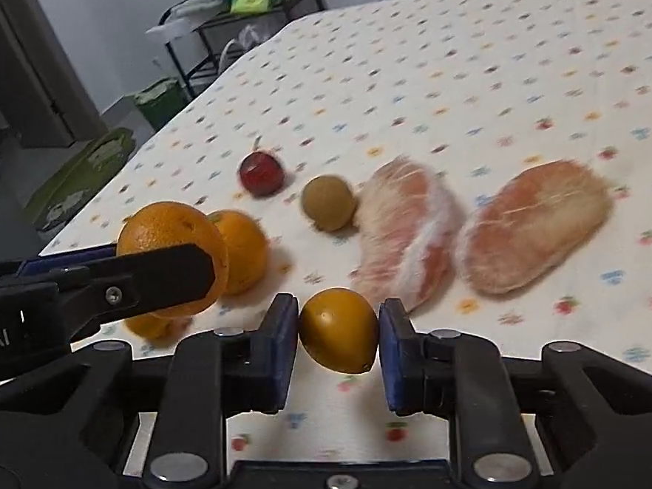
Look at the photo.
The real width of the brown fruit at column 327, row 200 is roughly 2.3 cm.
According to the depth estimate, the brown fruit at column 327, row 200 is 25.2 cm from the camera.
